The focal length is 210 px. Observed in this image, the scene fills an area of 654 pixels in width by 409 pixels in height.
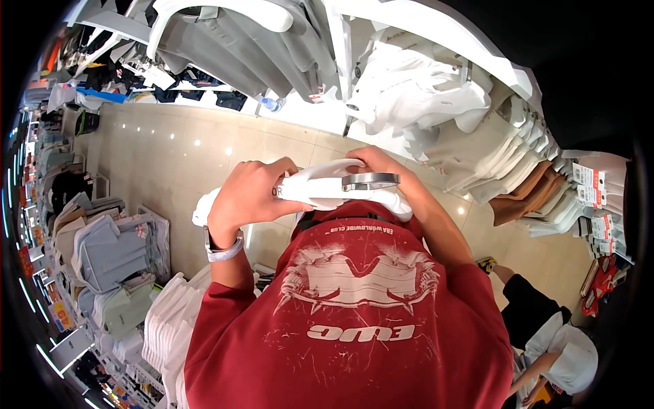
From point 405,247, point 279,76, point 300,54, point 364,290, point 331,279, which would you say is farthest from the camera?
point 279,76

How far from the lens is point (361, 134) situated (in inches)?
47.87

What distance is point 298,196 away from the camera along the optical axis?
10.21 inches

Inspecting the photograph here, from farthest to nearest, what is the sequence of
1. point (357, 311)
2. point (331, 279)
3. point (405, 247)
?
point (405, 247), point (331, 279), point (357, 311)

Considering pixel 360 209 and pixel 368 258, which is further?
pixel 360 209

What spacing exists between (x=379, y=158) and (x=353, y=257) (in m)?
0.201

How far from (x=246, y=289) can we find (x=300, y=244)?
13.2cm

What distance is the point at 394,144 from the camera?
1199mm

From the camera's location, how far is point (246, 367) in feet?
0.518

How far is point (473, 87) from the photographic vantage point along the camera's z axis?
0.421 m

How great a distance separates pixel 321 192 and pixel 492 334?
0.291 m

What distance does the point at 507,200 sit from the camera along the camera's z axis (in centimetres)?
56.2

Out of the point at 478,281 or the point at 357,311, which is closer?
the point at 357,311

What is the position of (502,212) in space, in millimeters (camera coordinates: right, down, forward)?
(729, 14, 619)

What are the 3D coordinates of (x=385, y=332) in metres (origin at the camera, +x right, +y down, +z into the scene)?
(0.065, 0.131, 0.187)

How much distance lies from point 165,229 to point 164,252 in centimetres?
24.3

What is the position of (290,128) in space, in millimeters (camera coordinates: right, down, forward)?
(-239, -569, 1385)

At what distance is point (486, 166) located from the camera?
468 mm

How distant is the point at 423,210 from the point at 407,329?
0.783 ft

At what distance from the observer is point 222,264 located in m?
0.299

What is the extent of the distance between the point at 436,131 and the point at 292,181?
49.60 inches

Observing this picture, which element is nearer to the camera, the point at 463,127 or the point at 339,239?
the point at 339,239

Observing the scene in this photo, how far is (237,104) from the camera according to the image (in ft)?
4.113
